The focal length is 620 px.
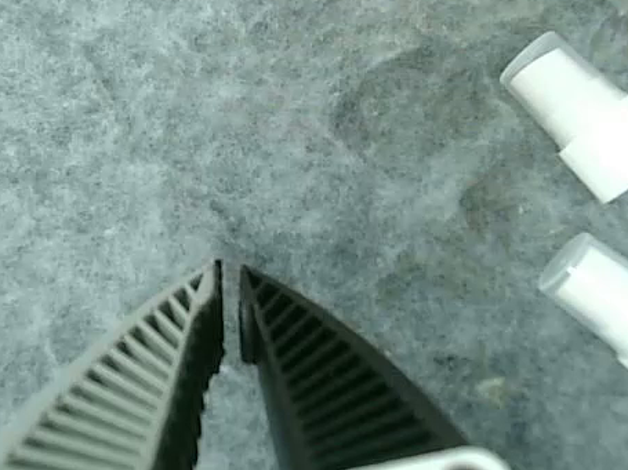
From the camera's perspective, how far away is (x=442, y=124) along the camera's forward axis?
15.1 centimetres

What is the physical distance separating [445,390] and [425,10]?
9.2cm

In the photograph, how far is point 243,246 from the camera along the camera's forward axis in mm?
145

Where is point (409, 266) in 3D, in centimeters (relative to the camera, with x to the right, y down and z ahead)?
(2.2, 0.7, 14.5)

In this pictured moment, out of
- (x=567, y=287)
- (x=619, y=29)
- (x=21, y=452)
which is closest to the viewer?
(x=21, y=452)

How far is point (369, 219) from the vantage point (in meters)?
0.147

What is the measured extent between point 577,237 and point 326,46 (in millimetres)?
74

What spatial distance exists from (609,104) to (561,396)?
0.065 metres

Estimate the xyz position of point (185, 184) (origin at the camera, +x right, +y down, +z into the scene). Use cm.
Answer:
(-3.1, -1.2, 14.8)

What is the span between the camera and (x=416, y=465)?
3.04 inches

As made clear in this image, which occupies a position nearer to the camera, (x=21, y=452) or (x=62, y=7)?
(x=21, y=452)

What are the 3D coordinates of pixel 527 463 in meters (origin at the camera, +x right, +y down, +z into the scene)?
(0.046, 0.050, 0.139)

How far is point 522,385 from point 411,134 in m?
0.063

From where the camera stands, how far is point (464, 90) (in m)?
0.152

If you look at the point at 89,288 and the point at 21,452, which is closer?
the point at 21,452

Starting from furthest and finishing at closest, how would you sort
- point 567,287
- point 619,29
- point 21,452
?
point 619,29 → point 567,287 → point 21,452

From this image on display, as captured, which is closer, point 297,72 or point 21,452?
point 21,452

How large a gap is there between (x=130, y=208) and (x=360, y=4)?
7.6 cm

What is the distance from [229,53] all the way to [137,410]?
0.094 meters

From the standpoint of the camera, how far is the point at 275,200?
147 mm

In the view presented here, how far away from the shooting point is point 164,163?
0.486ft

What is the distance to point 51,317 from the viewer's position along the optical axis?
14.2cm

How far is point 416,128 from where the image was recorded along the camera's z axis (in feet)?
0.494
